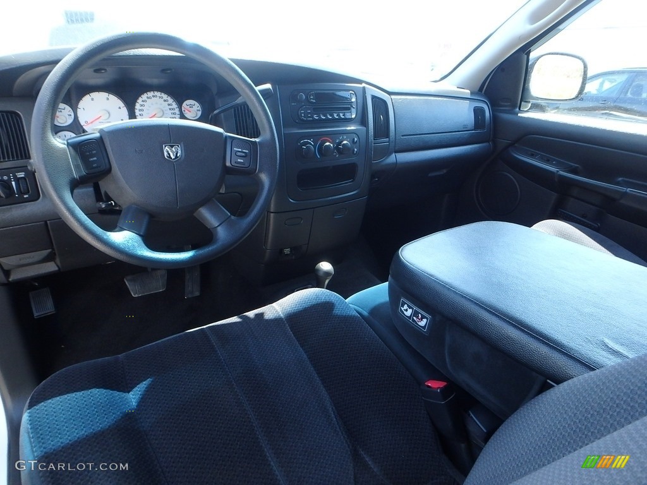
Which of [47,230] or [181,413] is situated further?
[47,230]

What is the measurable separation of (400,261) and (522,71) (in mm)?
1493

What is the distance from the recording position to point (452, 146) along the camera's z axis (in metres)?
2.00

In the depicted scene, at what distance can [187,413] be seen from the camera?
2.67 feet

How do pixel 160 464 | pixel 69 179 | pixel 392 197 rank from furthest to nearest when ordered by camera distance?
1. pixel 392 197
2. pixel 69 179
3. pixel 160 464

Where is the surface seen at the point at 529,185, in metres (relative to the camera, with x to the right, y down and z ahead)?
(0.92, -0.25, 1.99)

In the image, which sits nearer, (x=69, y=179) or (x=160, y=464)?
(x=160, y=464)

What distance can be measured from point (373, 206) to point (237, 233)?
3.70 ft

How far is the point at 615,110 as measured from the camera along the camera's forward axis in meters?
1.75

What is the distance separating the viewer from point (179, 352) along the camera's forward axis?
0.93m

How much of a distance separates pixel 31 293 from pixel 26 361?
0.28 meters

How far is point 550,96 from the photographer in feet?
6.56

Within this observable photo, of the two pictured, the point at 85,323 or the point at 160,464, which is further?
the point at 85,323

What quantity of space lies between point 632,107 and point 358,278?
4.27 ft

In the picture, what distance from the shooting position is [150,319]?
1.74m

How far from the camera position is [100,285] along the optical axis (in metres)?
1.71

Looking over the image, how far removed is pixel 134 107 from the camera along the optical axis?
45.8 inches

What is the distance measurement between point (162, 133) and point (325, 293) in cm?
54

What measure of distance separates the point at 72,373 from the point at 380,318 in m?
0.71

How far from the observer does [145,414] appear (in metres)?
0.80

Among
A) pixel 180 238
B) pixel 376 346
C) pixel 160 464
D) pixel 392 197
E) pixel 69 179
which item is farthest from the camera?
pixel 392 197

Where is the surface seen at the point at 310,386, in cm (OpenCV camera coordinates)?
(-3, 30, 91)

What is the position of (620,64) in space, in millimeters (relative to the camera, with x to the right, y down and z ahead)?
(1149, -690, 1713)
